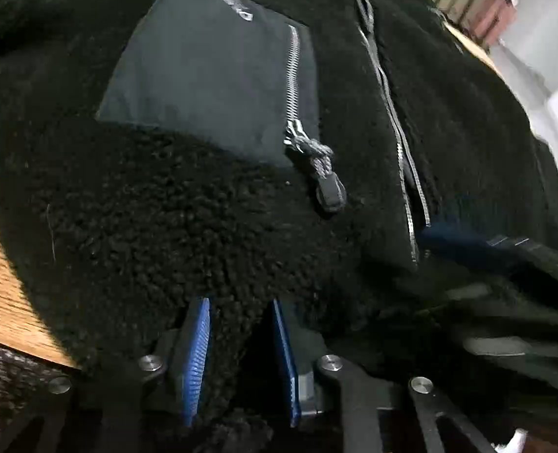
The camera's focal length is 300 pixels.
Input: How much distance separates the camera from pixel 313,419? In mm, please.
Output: 65
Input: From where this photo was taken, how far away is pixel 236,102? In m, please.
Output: 0.168
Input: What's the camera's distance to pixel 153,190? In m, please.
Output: 0.134
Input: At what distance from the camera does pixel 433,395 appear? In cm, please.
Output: 6.7
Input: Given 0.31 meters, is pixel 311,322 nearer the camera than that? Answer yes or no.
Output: yes
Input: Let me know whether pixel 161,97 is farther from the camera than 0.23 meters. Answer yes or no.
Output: no
